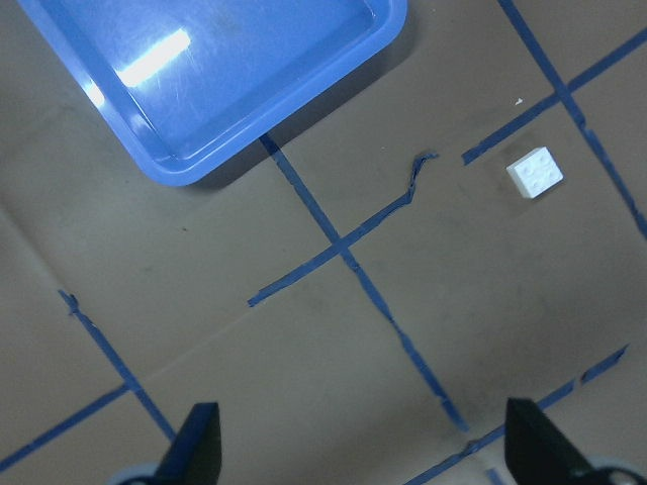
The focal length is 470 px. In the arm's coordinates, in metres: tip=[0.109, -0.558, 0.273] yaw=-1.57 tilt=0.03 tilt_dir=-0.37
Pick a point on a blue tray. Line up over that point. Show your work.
Blue tray: at (189, 78)
Spot straight below the gripper: (337, 285)
Error right in the picture ≈ -0.128 m
Error up in the picture ≈ 0.188 m
Picture right, in the arm's axes = (cos(yaw), sin(yaw)) = (cos(-1.57), sin(-1.57)) = (0.001, -1.000)
Picture up, in the arm's axes = (-sin(yaw), cos(yaw)) = (1.000, 0.001)
Move = error right × picture right + error up × picture up = -0.128 × (0.001, -1.000) + 0.188 × (1.000, 0.001) = (0.188, 0.128) m
Goal = tip + move = (0.109, -0.558) + (0.188, 0.128) = (0.297, -0.430) m
Length of the move = √(0.188² + 0.128²) = 0.227 m
Lined up before the move (within 0.02 m)? 0.227 ≥ 0.02, so no
